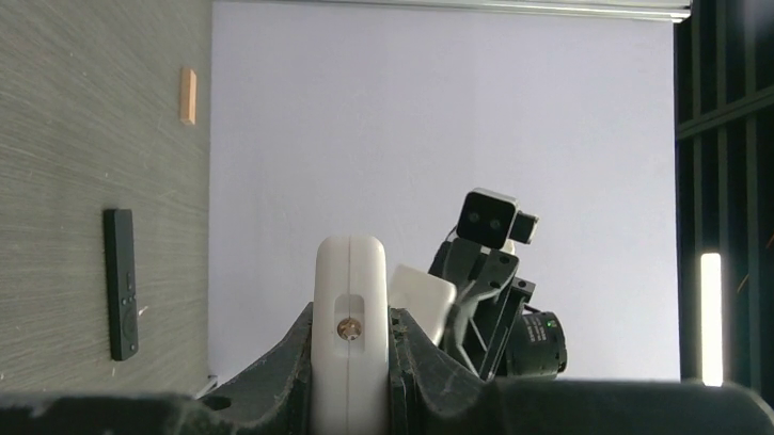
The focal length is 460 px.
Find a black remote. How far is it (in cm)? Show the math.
Pixel: (116, 218)
Endpoints: (117, 209), (124, 359)
Size in the image = sqrt((124 - 117)**2 + (359 - 209)**2) = 150 px
Physical size ~ 15.0 cm
Depth = focal length * physical size / size in the image = 460 * 15.0 / 150 = 46.0 cm
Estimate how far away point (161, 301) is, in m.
0.59
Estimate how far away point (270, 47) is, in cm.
86.4
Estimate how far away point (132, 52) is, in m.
0.50
